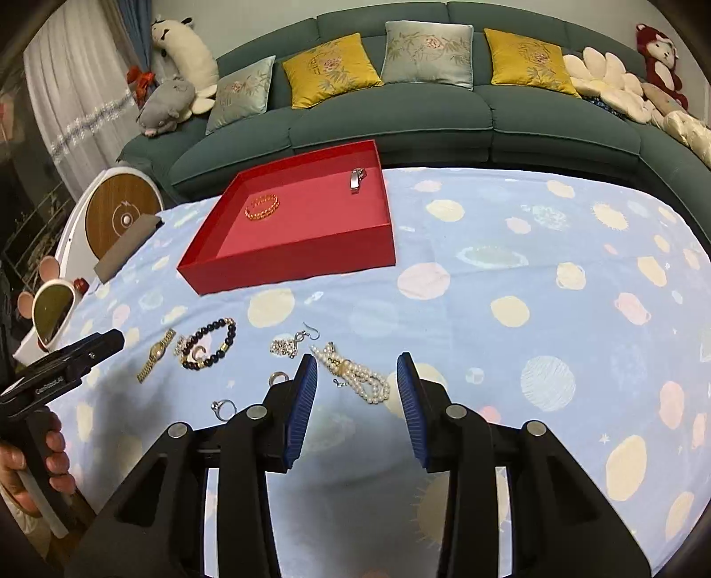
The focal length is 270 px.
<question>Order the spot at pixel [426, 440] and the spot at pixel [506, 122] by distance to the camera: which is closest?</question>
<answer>spot at pixel [426, 440]</answer>
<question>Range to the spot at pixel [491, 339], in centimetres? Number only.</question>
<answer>19.2</answer>
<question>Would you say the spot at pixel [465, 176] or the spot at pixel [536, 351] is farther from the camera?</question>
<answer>spot at pixel [465, 176]</answer>
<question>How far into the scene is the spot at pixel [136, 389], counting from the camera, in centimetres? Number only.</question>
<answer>22.4</answer>
